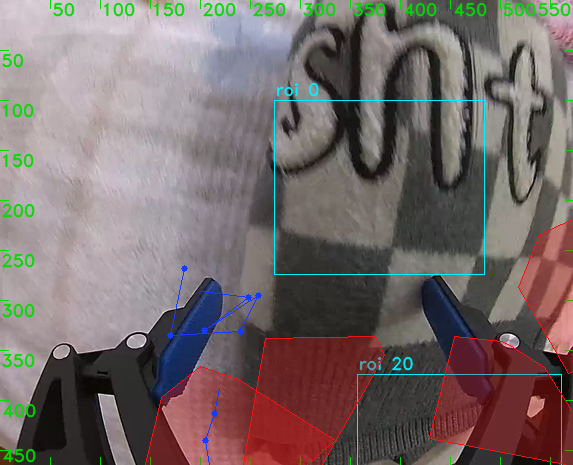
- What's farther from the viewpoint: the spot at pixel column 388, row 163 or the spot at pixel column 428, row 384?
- the spot at pixel column 428, row 384
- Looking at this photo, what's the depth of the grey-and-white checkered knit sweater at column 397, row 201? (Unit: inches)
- 3.9 in
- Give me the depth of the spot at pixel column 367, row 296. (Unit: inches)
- 4.4 in
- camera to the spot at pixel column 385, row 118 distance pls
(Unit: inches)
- 3.5 in
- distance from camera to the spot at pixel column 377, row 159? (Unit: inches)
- 3.7 in
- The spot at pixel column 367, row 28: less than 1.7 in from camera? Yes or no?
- no
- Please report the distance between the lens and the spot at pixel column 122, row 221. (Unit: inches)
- 6.4 in
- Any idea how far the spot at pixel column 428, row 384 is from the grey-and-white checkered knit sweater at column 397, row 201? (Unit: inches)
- 4.7 in
